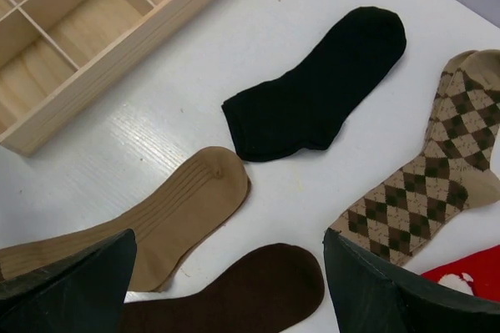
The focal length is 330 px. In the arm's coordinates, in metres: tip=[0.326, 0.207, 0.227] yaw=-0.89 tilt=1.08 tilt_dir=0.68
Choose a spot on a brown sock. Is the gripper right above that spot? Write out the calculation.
Brown sock: pixel (208, 189)
Going straight down, the gripper lands at: (238, 254)
Offset right in the picture ≈ -0.033 m
Offset up in the picture ≈ 0.072 m
Picture right, in the arm's axes = (cos(yaw), sin(yaw)) = (cos(-0.89), sin(-0.89)) = (0.629, -0.777)
Picture up, in the arm's axes = (-sin(yaw), cos(yaw)) = (0.777, 0.629)
Move = offset right · picture right + offset up · picture up = -0.033 · (0.629, -0.777) + 0.072 · (0.777, 0.629) = (0.035, 0.071) m
Goal = tip + move = (0.326, 0.207) + (0.035, 0.071) = (0.361, 0.278) m
Length of the move = √(0.035² + 0.071²) = 0.079 m
Lined up (within 0.02 m)? 0.079 ≥ 0.02, so no
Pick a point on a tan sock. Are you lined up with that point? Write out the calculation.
Tan sock: pixel (448, 180)
Going straight down, the gripper lands at: (238, 254)
Offset right in the picture ≈ 0.233 m
Offset up in the picture ≈ 0.081 m
Picture right, in the arm's axes = (cos(yaw), sin(yaw)) = (cos(-0.89), sin(-0.89)) = (0.629, -0.777)
Picture up, in the arm's axes = (-sin(yaw), cos(yaw)) = (0.777, 0.629)
Move = offset right · picture right + offset up · picture up = 0.233 · (0.629, -0.777) + 0.081 · (0.777, 0.629) = (0.209, -0.130) m
Goal = tip + move = (0.326, 0.207) + (0.209, -0.130) = (0.535, 0.077) m
Length of the move = √(0.209² + (-0.130)²) = 0.246 m
Lined up (within 0.02 m)? 0.246 ≥ 0.02, so no
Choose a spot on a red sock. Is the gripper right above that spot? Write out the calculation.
Red sock: pixel (472, 274)
Going straight down, the gripper lands at: (238, 254)
Offset right in the picture ≈ 0.249 m
Offset up in the picture ≈ -0.021 m
Picture right, in the arm's axes = (cos(yaw), sin(yaw)) = (cos(-0.89), sin(-0.89)) = (0.629, -0.777)
Picture up, in the arm's axes = (-sin(yaw), cos(yaw)) = (0.777, 0.629)
Move = offset right · picture right + offset up · picture up = 0.249 · (0.629, -0.777) + (-0.021) · (0.777, 0.629) = (0.140, -0.207) m
Goal = tip + move = (0.326, 0.207) + (0.140, -0.207) = (0.466, 0.000) m
Length of the move = √(0.140² + (-0.207)²) = 0.250 m
Lined up (within 0.02 m)? 0.250 ≥ 0.02, so no
